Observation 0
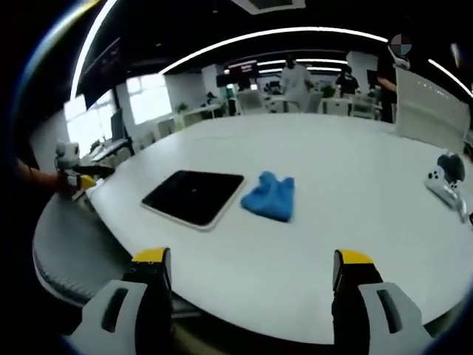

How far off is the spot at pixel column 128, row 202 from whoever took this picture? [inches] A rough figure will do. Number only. 14
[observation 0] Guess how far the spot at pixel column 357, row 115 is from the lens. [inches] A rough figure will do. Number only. 89
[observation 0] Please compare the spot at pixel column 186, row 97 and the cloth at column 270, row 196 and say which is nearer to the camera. cloth at column 270, row 196
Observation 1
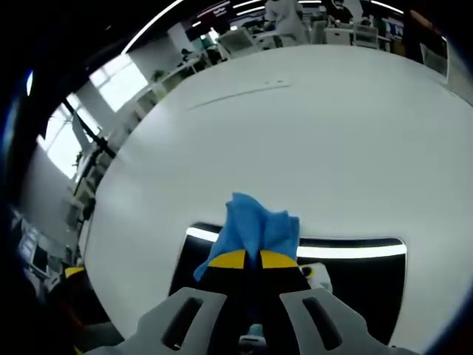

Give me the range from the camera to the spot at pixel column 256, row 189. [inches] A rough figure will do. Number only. 7
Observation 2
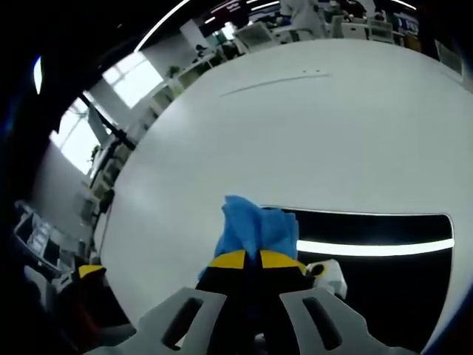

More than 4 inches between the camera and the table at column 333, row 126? Yep.
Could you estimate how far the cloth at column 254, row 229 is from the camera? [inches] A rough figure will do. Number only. 5
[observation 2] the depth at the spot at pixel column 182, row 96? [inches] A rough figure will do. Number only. 27
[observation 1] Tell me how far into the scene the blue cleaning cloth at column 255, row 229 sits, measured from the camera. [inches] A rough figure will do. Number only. 5
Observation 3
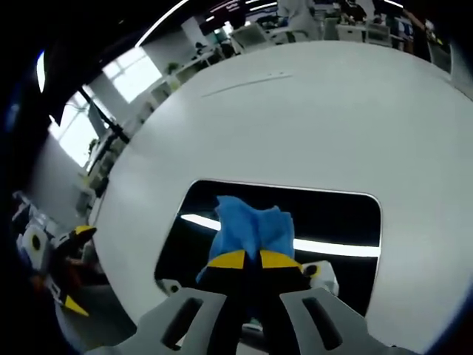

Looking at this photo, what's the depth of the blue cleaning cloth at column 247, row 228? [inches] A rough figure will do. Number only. 5
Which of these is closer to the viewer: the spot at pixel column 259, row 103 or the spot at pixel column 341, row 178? spot at pixel column 341, row 178
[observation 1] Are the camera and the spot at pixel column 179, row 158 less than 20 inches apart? Yep.
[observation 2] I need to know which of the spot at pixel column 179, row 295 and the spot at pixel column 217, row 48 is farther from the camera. spot at pixel column 217, row 48
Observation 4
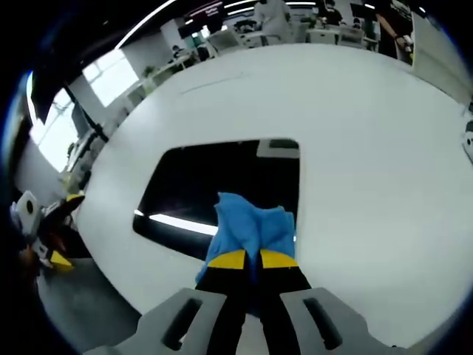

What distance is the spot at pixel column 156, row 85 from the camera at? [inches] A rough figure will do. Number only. 105
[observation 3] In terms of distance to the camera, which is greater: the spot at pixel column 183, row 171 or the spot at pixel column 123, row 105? spot at pixel column 123, row 105
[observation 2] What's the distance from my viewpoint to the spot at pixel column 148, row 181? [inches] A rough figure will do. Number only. 12
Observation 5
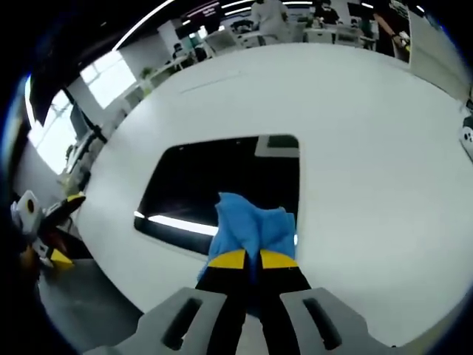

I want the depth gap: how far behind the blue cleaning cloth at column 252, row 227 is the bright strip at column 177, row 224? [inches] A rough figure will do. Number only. 2
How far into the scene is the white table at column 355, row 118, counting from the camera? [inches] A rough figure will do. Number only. 7
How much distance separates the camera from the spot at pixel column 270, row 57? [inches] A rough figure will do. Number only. 19
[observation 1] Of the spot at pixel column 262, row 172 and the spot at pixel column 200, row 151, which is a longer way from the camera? spot at pixel column 200, row 151
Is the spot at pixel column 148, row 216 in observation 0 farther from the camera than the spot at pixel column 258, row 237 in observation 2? Yep.
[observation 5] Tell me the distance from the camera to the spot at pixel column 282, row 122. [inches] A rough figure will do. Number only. 9
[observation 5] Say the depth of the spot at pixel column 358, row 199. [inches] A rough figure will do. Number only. 5
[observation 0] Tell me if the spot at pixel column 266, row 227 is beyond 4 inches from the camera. Yep.
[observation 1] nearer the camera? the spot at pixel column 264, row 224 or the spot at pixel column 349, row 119 spot at pixel column 264, row 224
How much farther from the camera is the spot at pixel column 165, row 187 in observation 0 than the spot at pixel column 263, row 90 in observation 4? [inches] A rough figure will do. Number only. 3
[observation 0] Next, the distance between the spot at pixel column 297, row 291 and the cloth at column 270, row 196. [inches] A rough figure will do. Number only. 6
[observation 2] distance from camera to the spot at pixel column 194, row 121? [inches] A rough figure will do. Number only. 15
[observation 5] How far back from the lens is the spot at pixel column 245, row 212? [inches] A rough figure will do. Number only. 5
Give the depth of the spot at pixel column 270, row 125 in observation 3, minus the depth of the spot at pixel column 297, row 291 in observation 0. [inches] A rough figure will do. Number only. 4
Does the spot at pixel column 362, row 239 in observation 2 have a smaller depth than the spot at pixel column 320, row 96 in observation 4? Yep.
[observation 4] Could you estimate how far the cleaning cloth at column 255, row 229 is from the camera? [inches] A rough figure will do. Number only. 4
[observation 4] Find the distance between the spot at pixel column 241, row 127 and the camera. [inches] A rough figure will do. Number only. 10
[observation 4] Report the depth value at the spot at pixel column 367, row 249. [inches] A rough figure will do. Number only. 4
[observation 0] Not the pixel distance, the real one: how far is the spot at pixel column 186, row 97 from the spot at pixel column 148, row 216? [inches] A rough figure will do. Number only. 243
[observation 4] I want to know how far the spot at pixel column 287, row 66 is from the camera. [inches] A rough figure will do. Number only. 15
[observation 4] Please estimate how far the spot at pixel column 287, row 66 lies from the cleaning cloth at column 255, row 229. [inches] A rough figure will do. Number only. 19
